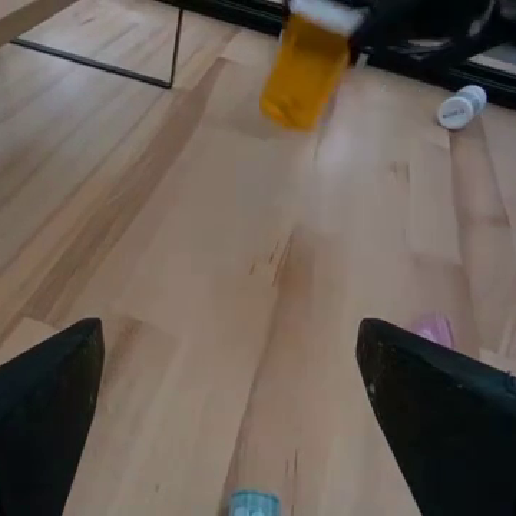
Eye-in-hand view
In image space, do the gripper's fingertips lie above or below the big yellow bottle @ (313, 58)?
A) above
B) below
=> B) below
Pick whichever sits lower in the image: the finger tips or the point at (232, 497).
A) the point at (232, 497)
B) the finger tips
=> A) the point at (232, 497)
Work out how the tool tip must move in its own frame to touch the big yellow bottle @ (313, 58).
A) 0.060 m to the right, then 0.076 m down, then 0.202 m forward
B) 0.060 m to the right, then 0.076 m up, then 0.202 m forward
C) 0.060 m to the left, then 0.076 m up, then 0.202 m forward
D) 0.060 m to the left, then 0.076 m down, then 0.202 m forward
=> B) 0.060 m to the right, then 0.076 m up, then 0.202 m forward
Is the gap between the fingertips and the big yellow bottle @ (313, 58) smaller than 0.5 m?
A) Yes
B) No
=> A) Yes
